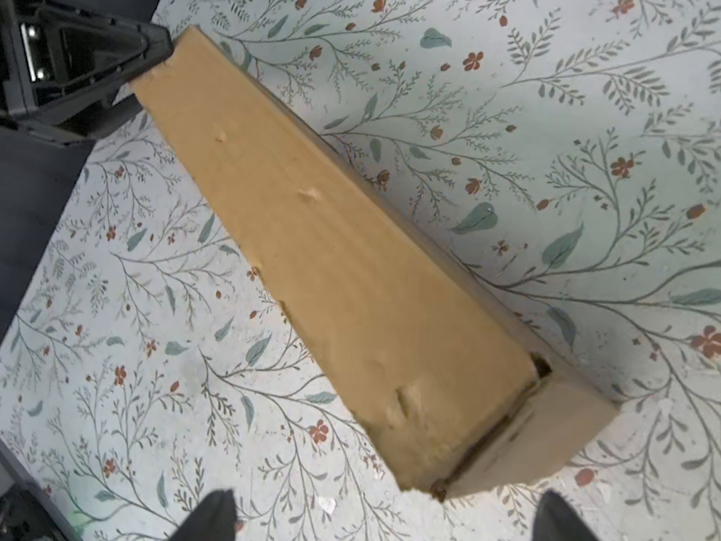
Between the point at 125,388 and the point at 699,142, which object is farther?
the point at 125,388

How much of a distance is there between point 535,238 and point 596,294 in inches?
1.99

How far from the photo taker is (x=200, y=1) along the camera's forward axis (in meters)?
0.611

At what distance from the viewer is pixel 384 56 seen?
42.4cm

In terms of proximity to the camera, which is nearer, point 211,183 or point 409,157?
point 211,183

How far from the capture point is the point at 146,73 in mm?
285

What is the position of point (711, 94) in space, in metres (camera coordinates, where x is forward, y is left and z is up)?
(0.277, -0.210, 0.099)

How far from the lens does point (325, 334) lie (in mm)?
167

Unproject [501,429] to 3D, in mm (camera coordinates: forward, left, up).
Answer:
(143, -41, -42)

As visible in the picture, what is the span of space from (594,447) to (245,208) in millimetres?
219

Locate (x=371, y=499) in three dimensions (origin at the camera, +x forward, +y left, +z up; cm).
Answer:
(33.0, -0.8, -13.9)

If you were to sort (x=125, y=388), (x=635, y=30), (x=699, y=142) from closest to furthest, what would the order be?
(x=699, y=142)
(x=635, y=30)
(x=125, y=388)

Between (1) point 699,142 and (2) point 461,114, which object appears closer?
(1) point 699,142

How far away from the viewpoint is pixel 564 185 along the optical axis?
0.311 m

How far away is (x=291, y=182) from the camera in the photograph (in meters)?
0.204

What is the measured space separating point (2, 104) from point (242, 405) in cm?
25.2

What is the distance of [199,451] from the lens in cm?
41.9

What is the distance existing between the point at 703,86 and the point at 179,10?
608 mm

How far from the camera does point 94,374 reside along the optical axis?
0.521m

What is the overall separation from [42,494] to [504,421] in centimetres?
54.1

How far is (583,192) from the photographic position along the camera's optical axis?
11.96 inches

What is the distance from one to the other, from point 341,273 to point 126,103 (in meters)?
0.231

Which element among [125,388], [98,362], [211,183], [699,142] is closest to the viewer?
[211,183]
